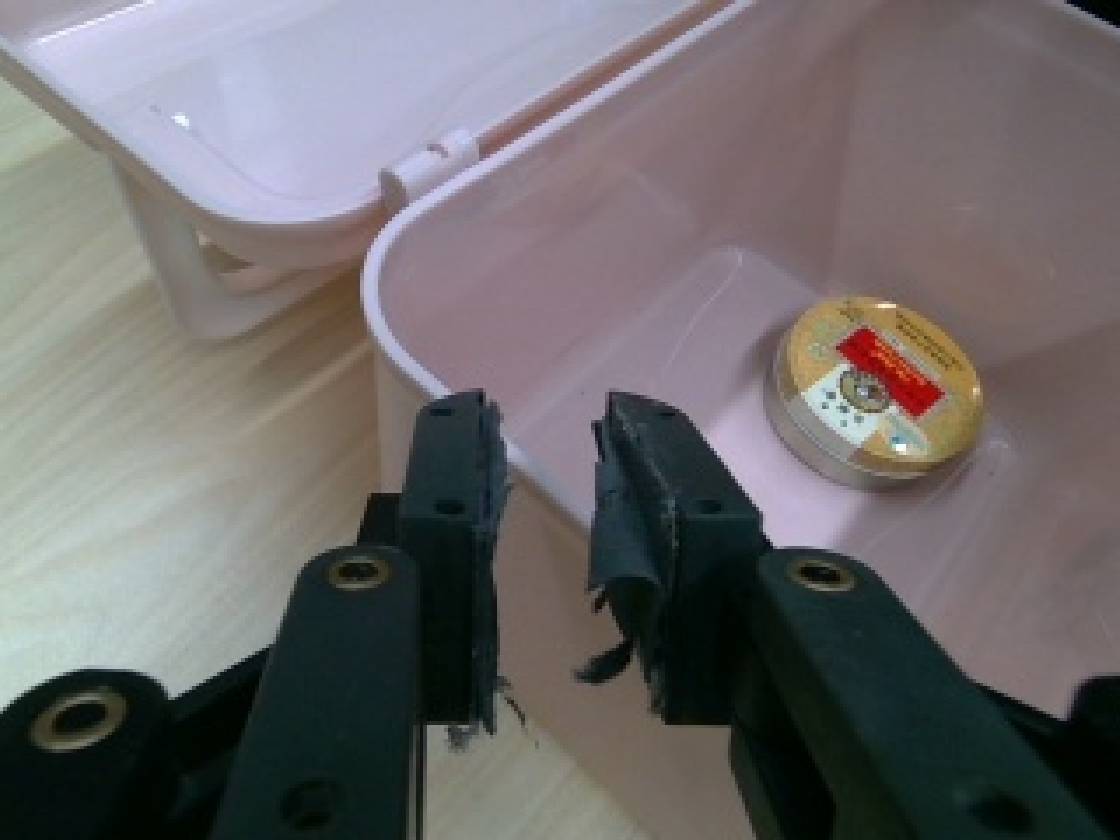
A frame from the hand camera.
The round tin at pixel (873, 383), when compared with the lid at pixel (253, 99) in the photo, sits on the right.
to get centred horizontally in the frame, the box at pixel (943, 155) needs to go left.
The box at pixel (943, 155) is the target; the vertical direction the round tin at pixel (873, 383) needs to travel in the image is up.
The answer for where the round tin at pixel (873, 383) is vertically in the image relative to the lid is down.
